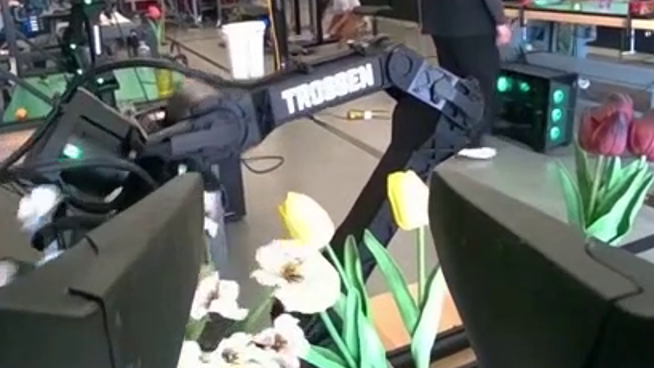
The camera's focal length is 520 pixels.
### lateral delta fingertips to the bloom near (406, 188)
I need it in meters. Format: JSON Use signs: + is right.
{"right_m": 0.098}

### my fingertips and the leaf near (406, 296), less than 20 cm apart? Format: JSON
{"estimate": false}

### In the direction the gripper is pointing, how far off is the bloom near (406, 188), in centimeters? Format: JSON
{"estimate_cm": 24.6}

